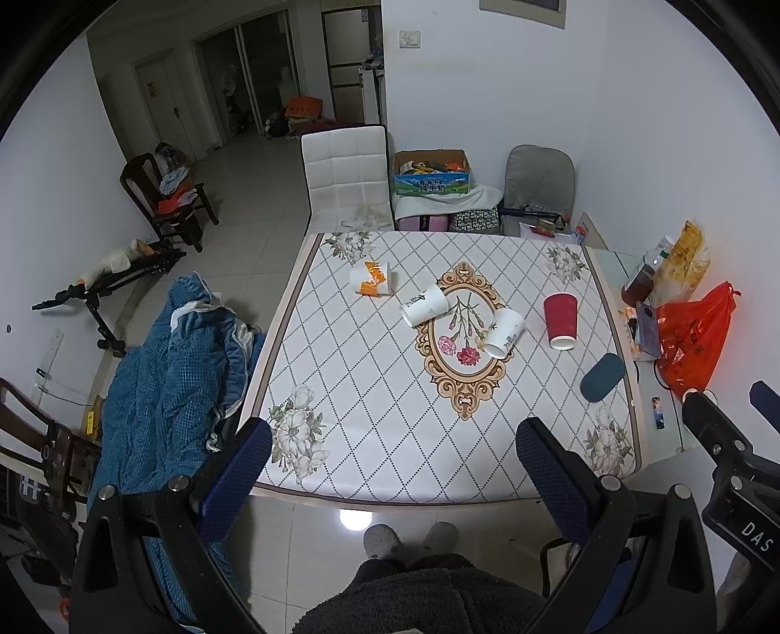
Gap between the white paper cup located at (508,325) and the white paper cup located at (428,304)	10.1 cm
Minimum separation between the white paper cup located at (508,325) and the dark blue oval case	17.7 cm
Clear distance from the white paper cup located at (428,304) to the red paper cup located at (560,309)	23.4 cm
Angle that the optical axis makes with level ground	54°
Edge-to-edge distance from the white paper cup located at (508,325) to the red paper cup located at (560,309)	7.6 cm
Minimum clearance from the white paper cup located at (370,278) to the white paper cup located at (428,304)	7.0 cm
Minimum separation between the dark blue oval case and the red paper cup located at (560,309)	7.2 cm
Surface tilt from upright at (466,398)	90°
